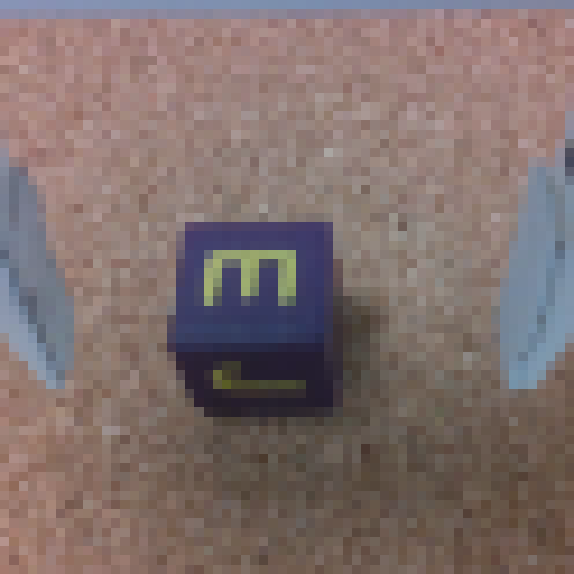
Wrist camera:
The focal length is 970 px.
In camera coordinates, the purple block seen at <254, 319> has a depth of 21.5 cm.
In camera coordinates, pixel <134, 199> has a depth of 28.0 cm.
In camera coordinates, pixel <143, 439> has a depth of 23.9 cm.
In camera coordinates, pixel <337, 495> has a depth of 22.5 cm.
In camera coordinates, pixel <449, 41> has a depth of 29.8 cm.
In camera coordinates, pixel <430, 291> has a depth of 25.2 cm.
